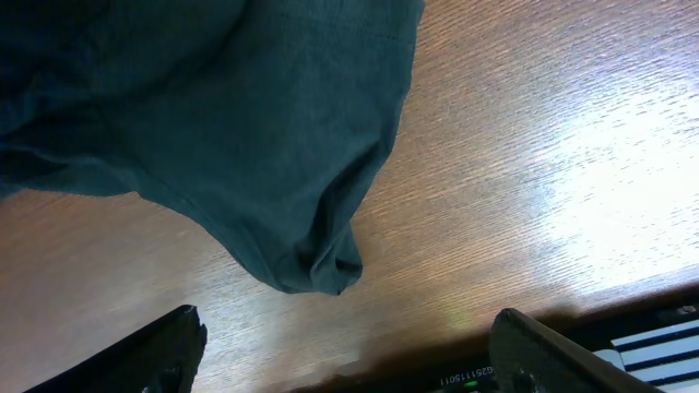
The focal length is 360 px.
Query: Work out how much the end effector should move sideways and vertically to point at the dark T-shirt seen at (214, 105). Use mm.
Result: left: 81, up: 32
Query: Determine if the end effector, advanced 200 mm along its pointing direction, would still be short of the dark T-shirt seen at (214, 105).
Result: no
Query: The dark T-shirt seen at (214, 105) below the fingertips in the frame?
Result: no
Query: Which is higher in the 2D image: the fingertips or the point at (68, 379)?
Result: the fingertips
